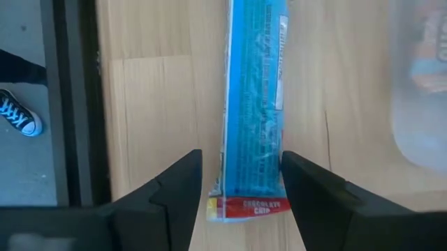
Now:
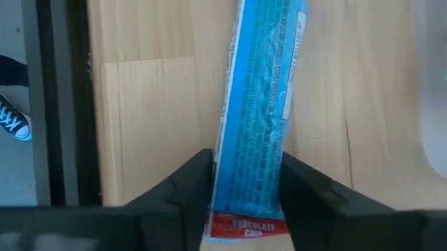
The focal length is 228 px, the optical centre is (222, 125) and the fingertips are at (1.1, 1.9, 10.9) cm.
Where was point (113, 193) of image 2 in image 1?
[121, 185]
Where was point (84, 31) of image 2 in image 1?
[93, 30]
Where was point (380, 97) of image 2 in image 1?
[355, 92]
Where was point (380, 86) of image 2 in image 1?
[356, 82]
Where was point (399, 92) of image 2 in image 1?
[373, 87]
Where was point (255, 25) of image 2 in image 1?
[243, 32]
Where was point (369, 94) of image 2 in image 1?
[346, 88]
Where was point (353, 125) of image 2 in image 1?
[332, 116]
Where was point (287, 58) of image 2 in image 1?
[274, 58]
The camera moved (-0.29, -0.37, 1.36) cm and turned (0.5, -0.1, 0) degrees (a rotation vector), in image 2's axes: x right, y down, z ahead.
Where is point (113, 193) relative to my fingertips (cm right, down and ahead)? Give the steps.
In image 1: (121, 185)
Lens distortion: small
Corrected for the turn = (121, 185) rotated by (-0.5, 0.1, 0) degrees = (121, 187)
Parallax in x = 121 − 113 = 8 px, too small to triangulate
Depth by eye ≈ 9.9 cm
Right of the camera = (x − centre x) × depth ÷ focal length = (113 − 222) × 9.9 ÷ 228 = -4.7 cm
Down from the camera = (y − centre y) × depth ÷ focal length = (193 − 125) × 9.9 ÷ 228 = 3.0 cm
Offset = (right, down, depth) − fingertips = (-4.7, 3.0, 9.9) − (1.1, 1.9, 10.9) = (-5.8, 1.1, -1.0) cm
Between the fingers? no
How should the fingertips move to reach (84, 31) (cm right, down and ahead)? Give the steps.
In image 1: (93, 30)
Lens distortion: small
Corrected for the turn = (93, 30) rotated by (-0.5, 0.1, 0) degrees = (94, 32)
Parallax in x = 94 − 84 = 10 px
Pixels from centre = 94 − 222 = -128 px
Depth = (focal length × move right − pixels from centre × move ahead) ÷ parallax = (228 × (-0.29) − (-128) × 1.36) ÷ 10 = (-66.12 − (-174.08)) ÷ 10 = 107.96 ÷ 10 = 10.8 cm
Right of the camera = (x − centre x) × depth ÷ focal length = (84 − 222) × 10.8 ÷ 228 = -6.5 cm
Down from the camera = (y − centre y) × depth ÷ focal length = (31 − 125) × 10.8 ÷ 228 = -4.5 cm
Offset = (right, down, depth) − fingertips = (-6.5, -4.5, 10.8) − (1.1, 1.9, 10.9) = (-7.6, -6.4, -0.1) cm
Between the fingers? no
